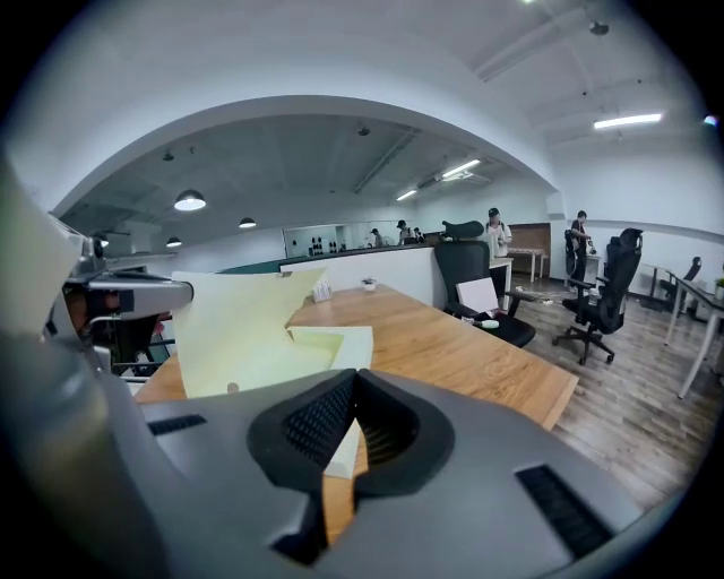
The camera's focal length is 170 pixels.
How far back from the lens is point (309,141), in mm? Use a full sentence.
Point (309,141) has a depth from the camera of 3052 millimeters.
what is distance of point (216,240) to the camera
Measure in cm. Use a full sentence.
Point (216,240) has a depth from the camera of 474.3 centimeters.
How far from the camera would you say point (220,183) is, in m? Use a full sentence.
The depth of point (220,183) is 3.612 meters.
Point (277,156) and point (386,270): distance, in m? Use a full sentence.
As the crow flies, point (277,156) to point (386,270) is 4.330 meters.
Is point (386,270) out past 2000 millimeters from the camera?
No.
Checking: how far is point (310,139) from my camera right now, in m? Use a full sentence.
Point (310,139) lies at roughly 2.971 meters from the camera.
